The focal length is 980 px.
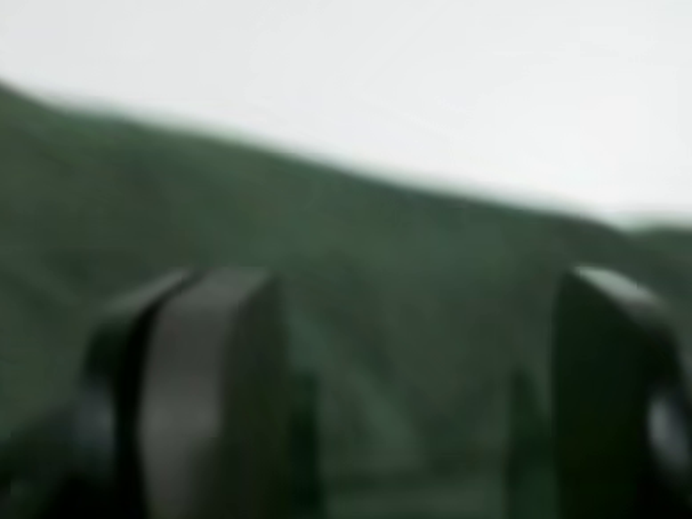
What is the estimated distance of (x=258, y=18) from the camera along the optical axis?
21.2 cm

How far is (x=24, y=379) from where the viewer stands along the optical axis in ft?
0.607

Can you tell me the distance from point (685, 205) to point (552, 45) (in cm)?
4.3

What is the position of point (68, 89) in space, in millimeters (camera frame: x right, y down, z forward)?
(-56, -34, 215)

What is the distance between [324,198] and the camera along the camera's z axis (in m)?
0.195

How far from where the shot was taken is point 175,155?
200 millimetres

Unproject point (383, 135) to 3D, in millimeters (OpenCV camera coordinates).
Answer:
(8, -25, 207)

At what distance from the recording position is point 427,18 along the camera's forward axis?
0.682 ft

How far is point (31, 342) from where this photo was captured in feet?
0.609

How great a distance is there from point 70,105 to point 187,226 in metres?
0.042

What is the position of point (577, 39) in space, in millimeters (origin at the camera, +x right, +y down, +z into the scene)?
(48, -44, 203)

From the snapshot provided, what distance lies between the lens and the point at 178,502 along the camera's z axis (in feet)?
0.273

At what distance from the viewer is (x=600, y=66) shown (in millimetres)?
202

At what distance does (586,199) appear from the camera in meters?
0.200
